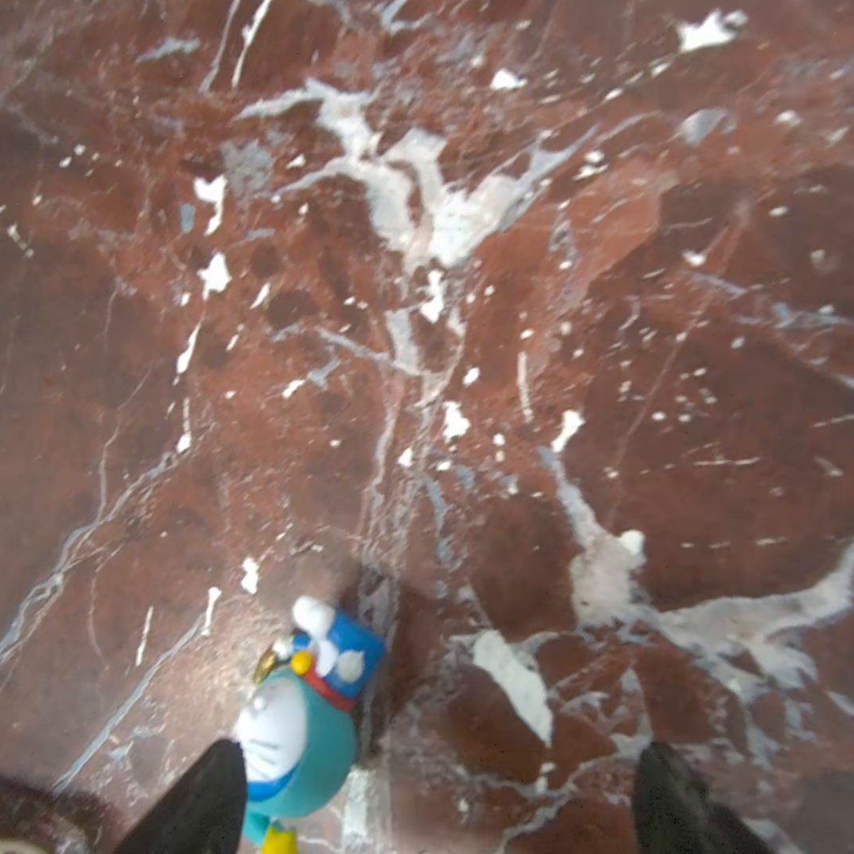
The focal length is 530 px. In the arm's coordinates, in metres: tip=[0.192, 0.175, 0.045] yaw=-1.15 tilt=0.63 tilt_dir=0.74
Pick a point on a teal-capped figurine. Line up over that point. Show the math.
Teal-capped figurine: pixel (296, 731)
Going straight down, the gripper lands at: (461, 698)
Gap right in the picture ≈ -0.031 m
Gap up in the picture ≈ 0.000 m
Picture right, in the arm's axes = (cos(yaw), sin(yaw)) = (cos(-1.15), sin(-1.15)) = (0.408, -0.913)
Picture up, in the arm's axes = (-sin(yaw), cos(yaw)) = (0.913, 0.408)
Move = gap right × picture right + gap up × picture up = -0.031 × (0.408, -0.913) + 0.000 × (0.913, 0.408) = (-0.013, 0.028) m
Target = tip + move = (0.192, 0.175) + (-0.013, 0.028) = (0.179, 0.203) m
Length of the move = √((-0.013)² + 0.028²) = 0.031 m
Lined up before moving (within 0.02 m)? 0.031 ≥ 0.02, so no
